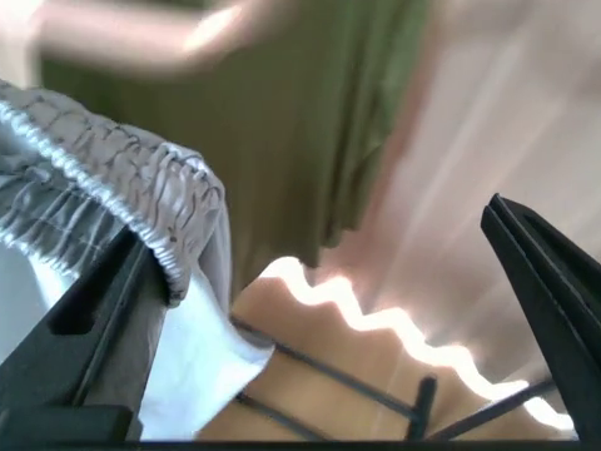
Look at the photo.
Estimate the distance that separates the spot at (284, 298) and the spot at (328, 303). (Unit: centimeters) Approx. 12.2 cm
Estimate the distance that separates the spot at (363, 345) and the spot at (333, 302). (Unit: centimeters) Approx. 13.8 cm
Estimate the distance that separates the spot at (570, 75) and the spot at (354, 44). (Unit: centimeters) Approx. 37.3 cm
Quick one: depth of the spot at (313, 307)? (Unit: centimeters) Approx. 111.6 cm
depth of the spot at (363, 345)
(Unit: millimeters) Approx. 1084 mm
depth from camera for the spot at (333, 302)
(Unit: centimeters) Approx. 112.8 cm
